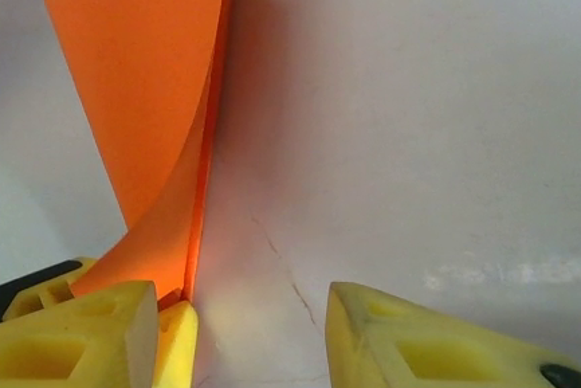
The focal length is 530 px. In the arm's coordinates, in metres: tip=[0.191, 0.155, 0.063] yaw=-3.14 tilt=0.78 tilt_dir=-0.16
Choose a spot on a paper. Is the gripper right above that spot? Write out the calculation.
Paper: pixel (150, 85)
Where the gripper would land: (394, 201)
Gap right in the image: about -0.086 m
Gap up in the image: about 0.014 m
Image right, in the arm's axes = (cos(yaw), sin(yaw)) = (cos(-3.14), sin(-3.14)) = (-1.000, -0.002)
Image up, in the arm's axes = (-sin(yaw), cos(yaw)) = (0.002, -1.000)
Move = gap right * image right + gap up * image up = -0.086 * (-1.000, -0.002) + 0.014 * (0.002, -1.000) = (0.086, -0.014) m
Goal = tip + move = (0.191, 0.155) + (0.086, -0.014) = (0.277, 0.141) m
Length of the move = sqrt(0.086^2 + (-0.014)^2) = 0.087 m
Lined up (within 0.02 m)? 0.087 >= 0.02, so no
